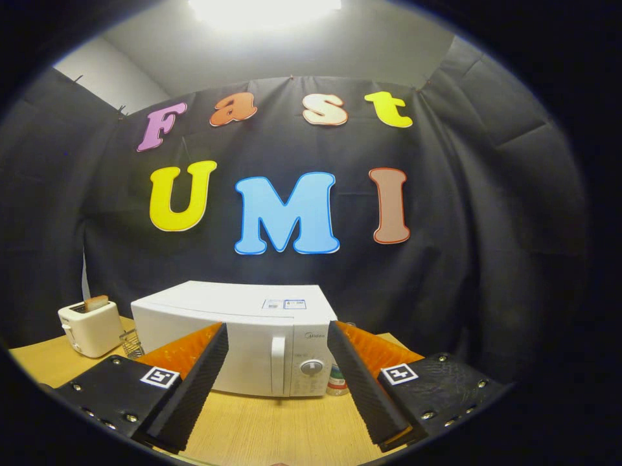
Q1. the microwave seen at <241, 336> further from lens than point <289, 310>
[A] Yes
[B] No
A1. [B]

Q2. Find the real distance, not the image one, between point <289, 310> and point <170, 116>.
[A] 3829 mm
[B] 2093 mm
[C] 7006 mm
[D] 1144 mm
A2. [D]

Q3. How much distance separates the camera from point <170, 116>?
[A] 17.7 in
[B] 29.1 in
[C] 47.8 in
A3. [B]

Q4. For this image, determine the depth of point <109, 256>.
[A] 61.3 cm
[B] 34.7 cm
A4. [A]

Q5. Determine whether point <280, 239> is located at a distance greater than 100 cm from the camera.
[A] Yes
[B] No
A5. [B]

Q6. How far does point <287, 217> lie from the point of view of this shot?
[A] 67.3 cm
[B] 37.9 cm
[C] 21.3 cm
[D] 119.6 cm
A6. [A]

